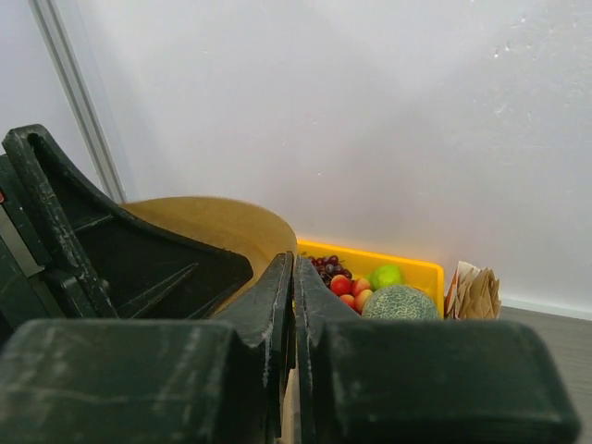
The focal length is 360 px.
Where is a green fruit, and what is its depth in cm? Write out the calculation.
Location: (398, 301)
Edges: (367, 301), (434, 303)
Size in pixels = √((434 - 367)² + (303 - 301)²) = 67 px
Physical size ≈ 10.0 cm
Distance = focal length · physical size / size in pixels = 360 · 10.0 / 67 = 53.7 cm
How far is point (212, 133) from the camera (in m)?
0.71
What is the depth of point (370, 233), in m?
0.75
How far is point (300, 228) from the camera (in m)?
0.79
